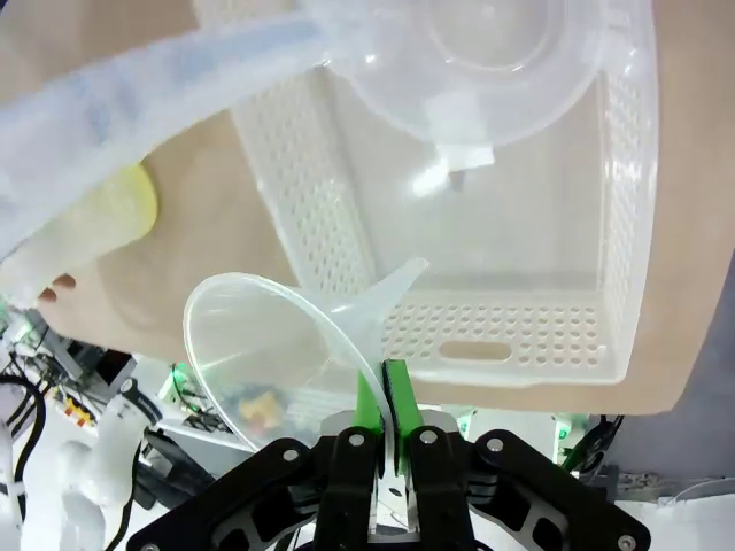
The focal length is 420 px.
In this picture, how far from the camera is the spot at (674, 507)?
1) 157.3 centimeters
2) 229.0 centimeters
1
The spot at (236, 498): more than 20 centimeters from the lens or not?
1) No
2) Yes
1
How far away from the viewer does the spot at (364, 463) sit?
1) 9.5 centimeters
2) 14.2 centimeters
1
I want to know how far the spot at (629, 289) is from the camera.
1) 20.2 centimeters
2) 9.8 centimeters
1
